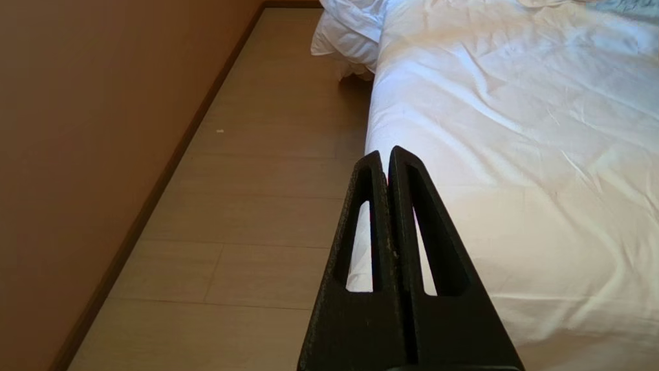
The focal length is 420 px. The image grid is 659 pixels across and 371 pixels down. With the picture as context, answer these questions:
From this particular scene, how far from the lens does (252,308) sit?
1.085m

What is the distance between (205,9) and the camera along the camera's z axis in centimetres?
170.9

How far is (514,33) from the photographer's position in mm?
869

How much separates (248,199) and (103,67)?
1.806 feet

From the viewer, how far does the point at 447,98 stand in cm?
70.0

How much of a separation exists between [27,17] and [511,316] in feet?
3.430

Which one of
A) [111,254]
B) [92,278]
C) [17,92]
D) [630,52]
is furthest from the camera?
[111,254]

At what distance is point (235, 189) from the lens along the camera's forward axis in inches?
55.43

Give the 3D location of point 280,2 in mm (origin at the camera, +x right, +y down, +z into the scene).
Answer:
(-294, -1123, 2554)

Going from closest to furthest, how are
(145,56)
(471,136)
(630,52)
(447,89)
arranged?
(471,136) < (447,89) < (630,52) < (145,56)

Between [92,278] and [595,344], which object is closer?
[595,344]

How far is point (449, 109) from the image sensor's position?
2.225ft

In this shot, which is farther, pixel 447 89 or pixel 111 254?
pixel 111 254

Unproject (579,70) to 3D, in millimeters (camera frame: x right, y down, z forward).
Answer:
(470, -215, 750)

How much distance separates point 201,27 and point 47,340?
1232 mm

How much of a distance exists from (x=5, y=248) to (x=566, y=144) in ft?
3.401

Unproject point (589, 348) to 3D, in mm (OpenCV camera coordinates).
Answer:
(305, 191, 470)

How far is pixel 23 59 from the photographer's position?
2.833 ft

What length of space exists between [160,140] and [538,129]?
1180 millimetres

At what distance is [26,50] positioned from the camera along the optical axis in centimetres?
87.3

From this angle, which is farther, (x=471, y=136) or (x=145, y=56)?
(x=145, y=56)

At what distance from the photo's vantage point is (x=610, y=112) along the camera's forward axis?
2.141 ft

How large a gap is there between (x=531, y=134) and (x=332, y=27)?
83.5 cm
